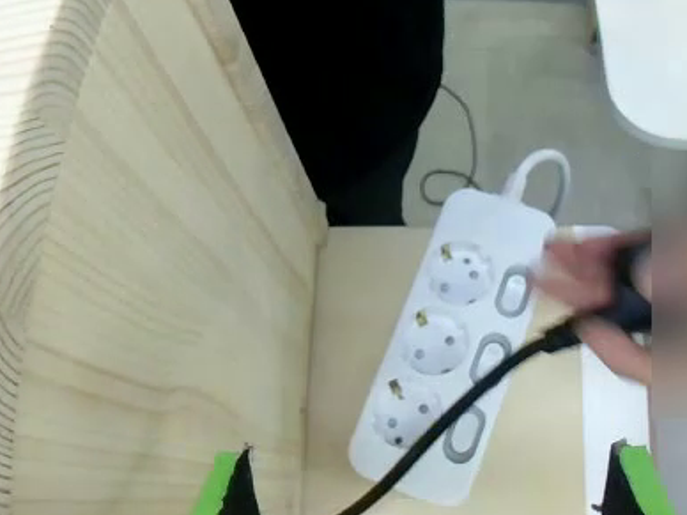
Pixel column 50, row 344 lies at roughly thirteen centimetres from the camera.
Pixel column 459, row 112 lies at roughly one hundred forty-six centimetres from the camera.
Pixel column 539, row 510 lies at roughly thirty-three centimetres from the camera.
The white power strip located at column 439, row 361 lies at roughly thirty-four centimetres from the camera.
